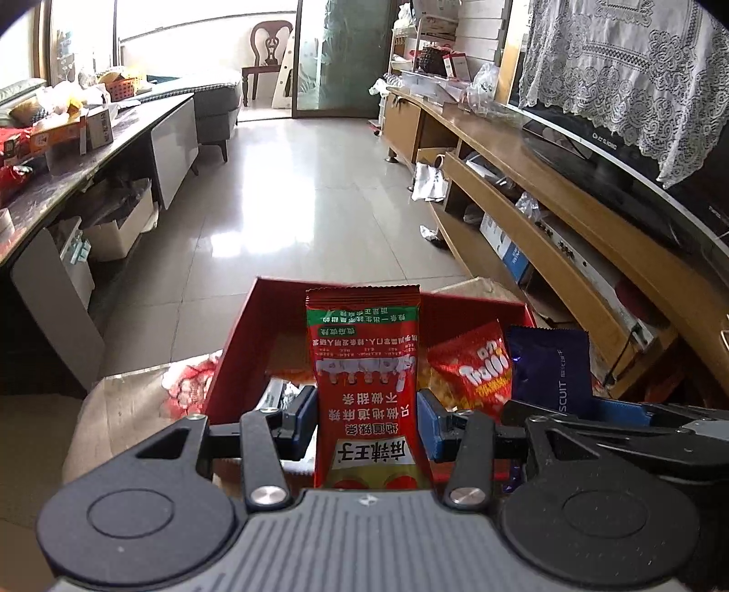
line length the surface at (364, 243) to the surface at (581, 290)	0.675 m
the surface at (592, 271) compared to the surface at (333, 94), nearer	The surface at (592, 271)
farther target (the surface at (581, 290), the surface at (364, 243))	The surface at (364, 243)
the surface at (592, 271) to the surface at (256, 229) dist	0.924 m
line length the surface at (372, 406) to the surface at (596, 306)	0.425 m
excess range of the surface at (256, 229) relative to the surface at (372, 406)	0.866 m
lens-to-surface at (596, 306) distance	0.410 m
